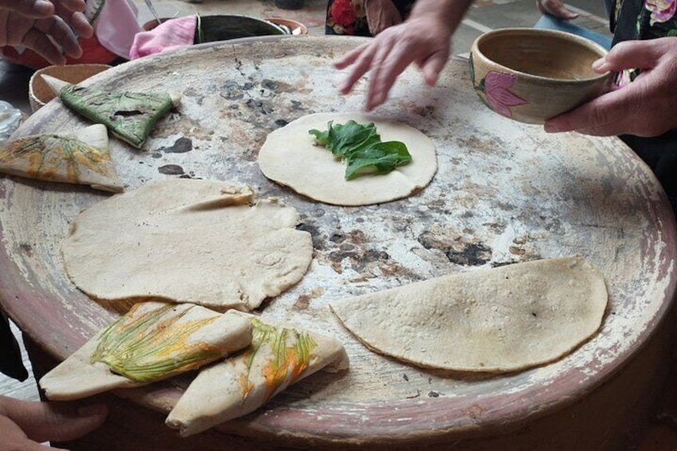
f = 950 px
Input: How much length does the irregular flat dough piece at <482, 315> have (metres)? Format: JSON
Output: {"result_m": 0.247}
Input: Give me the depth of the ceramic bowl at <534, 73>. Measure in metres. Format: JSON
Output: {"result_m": 1.155}
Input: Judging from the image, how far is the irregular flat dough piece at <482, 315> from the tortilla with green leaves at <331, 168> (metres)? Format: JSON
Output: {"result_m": 0.283}
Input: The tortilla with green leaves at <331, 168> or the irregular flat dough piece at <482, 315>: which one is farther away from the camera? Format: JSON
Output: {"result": "tortilla with green leaves"}
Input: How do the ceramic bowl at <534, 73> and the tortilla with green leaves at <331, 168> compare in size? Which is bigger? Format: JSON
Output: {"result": "tortilla with green leaves"}
